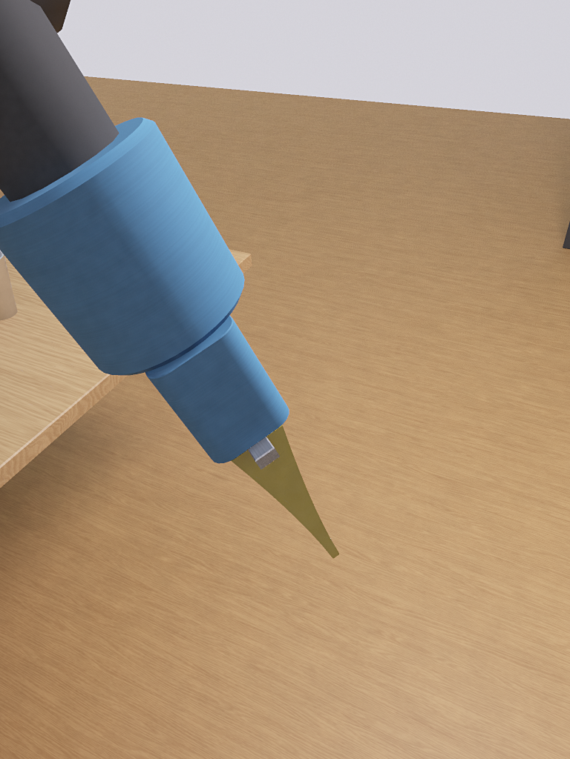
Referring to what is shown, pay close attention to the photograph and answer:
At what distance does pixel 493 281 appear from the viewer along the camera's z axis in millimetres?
2511

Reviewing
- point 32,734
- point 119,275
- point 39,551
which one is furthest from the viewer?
point 39,551

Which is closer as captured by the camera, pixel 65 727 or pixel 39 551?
pixel 65 727

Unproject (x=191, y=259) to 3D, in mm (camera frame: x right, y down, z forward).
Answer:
(-34, -44, 218)

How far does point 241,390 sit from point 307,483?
4.749 feet

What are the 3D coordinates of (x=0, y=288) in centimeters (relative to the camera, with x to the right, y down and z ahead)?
(-47.4, -15.1, 100.0)

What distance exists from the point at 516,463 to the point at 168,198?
5.463ft

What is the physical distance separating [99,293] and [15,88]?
67mm

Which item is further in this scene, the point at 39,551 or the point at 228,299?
the point at 39,551

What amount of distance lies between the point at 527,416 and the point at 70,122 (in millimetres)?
1853

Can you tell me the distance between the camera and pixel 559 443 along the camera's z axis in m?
1.750

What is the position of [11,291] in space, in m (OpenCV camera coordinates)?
(-0.467, -0.150, 1.027)

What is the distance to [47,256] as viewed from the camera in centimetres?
20.2

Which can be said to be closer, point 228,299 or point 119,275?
point 119,275

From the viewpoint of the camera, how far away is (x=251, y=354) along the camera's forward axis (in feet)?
0.788

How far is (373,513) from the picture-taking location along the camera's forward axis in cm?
157.0

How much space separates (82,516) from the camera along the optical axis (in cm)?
159.1

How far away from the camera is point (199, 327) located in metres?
0.225

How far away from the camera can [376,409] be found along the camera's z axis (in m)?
1.893

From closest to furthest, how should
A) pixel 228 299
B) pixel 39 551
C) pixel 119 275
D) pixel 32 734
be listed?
pixel 119 275 < pixel 228 299 < pixel 32 734 < pixel 39 551

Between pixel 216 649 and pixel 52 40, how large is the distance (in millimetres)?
1301

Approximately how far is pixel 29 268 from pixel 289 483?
0.150 m

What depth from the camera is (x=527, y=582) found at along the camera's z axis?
1.396 metres
